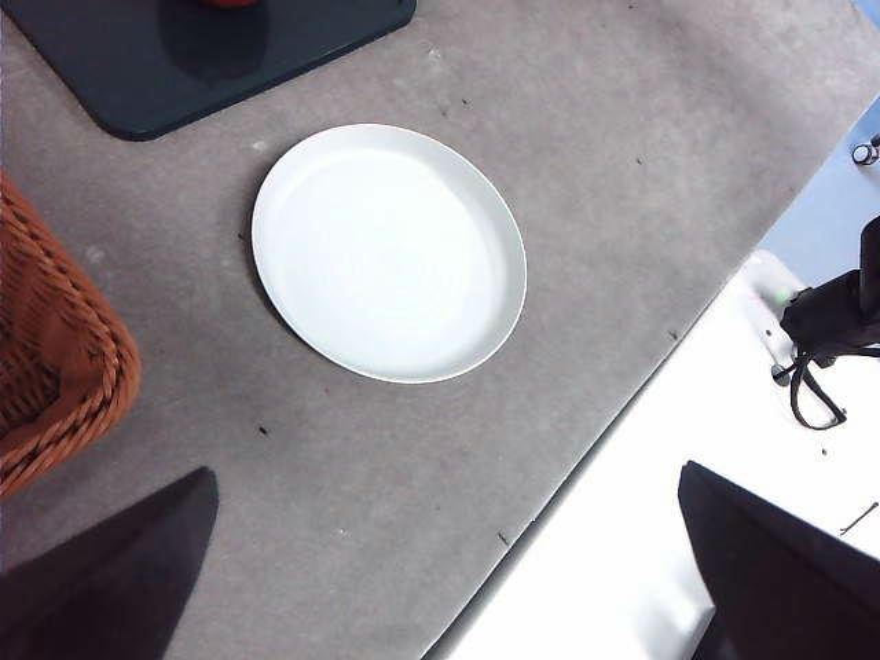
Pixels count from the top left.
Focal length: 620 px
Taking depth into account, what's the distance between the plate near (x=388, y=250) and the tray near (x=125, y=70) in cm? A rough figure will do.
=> ~20 cm
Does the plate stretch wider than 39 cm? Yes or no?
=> no
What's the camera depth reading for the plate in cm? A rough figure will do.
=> ~42 cm
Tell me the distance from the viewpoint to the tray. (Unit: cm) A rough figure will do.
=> ~39 cm
